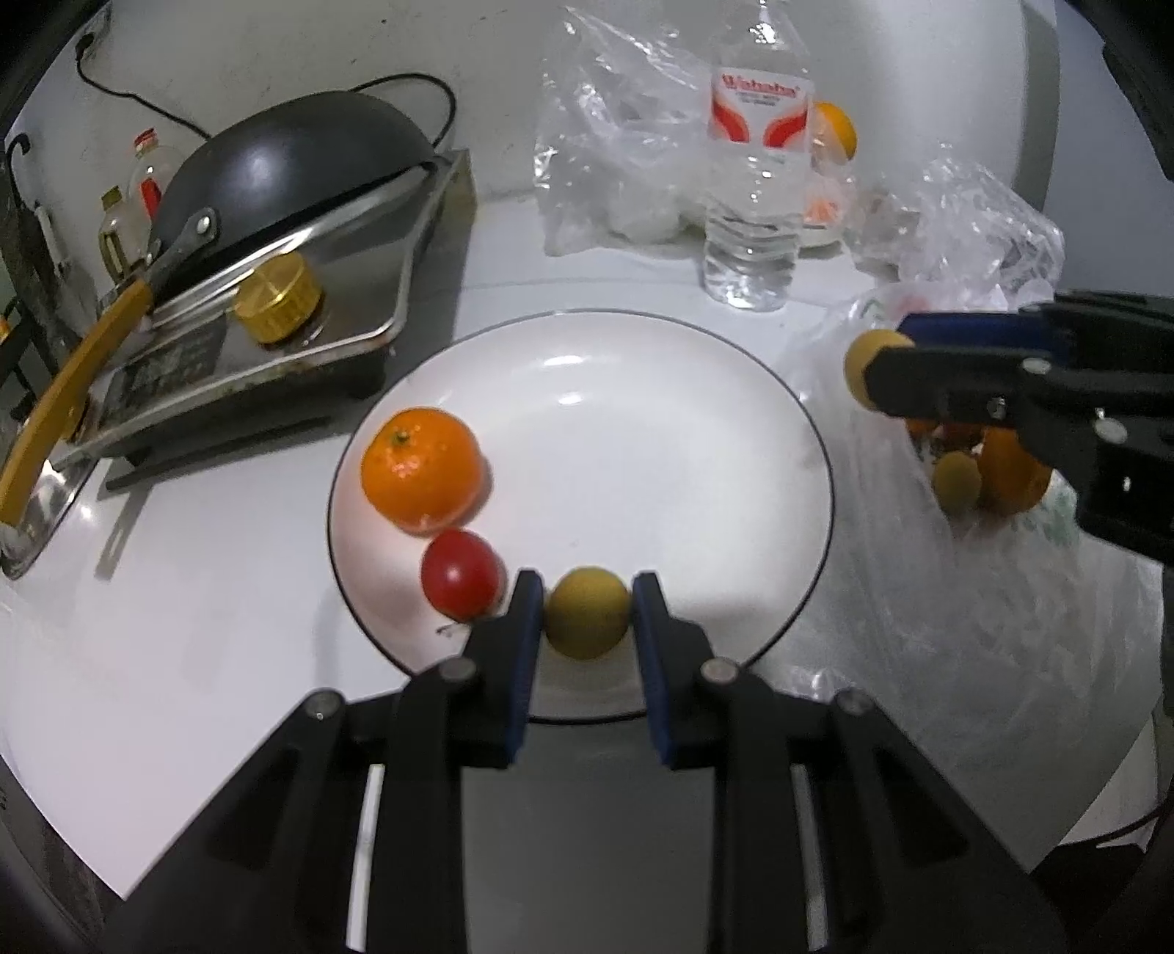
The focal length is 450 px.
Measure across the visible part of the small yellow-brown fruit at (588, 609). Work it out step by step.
True size: about 2.5 cm
Edge pixels: (588, 566), (588, 660)
Size in pixels = 660 - 566 = 94 px
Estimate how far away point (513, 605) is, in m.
0.103
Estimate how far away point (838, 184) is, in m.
0.280
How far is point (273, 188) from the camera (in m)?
0.205
